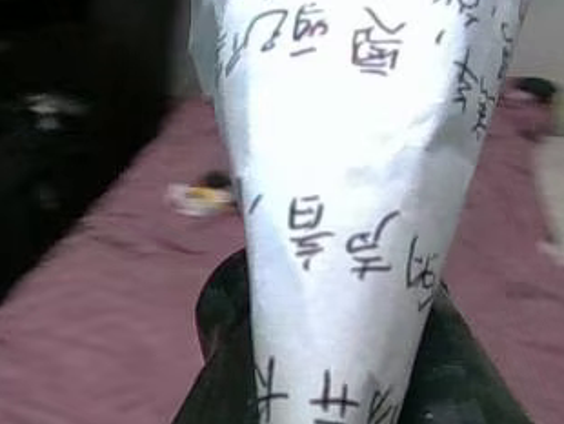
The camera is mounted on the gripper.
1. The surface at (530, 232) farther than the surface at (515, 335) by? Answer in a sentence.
The surface at (530, 232) is farther from the camera than the surface at (515, 335) by 21 centimetres.
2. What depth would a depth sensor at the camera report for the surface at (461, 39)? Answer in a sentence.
In camera coordinates, the surface at (461, 39) has a depth of 6 centimetres.
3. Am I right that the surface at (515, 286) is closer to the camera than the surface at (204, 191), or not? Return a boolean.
true
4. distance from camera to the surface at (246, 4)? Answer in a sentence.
The surface at (246, 4) appears at a camera distance of 7 centimetres.
